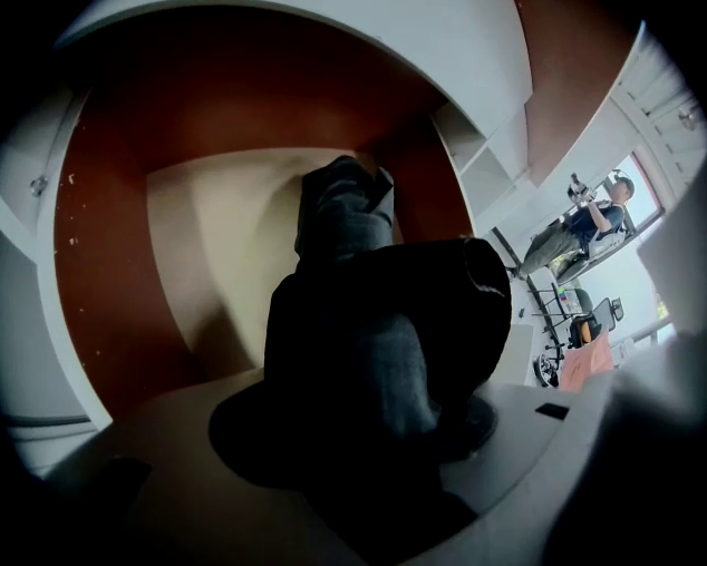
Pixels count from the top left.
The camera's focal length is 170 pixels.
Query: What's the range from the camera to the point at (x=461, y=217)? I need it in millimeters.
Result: approximately 164 mm
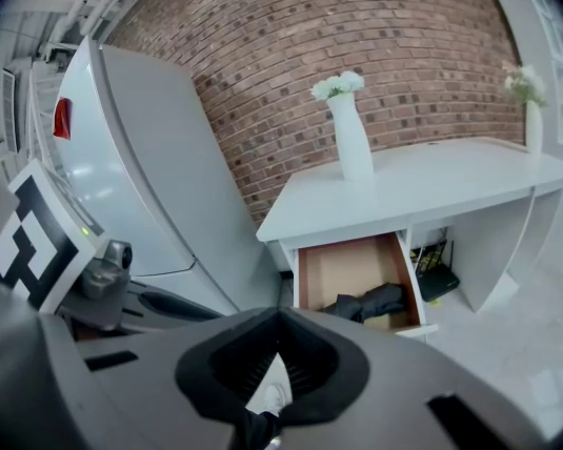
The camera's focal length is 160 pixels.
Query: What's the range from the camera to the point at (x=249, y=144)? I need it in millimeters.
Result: approximately 805 mm
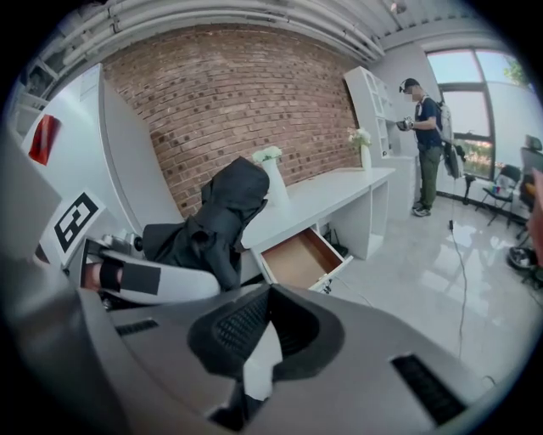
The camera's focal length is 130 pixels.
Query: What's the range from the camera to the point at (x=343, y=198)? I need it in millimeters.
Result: approximately 545 mm
